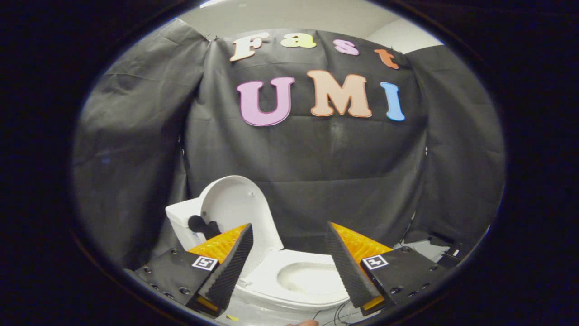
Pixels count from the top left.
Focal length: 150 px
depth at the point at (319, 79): 625 mm
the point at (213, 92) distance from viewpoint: 678 mm
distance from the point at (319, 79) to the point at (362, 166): 579 mm
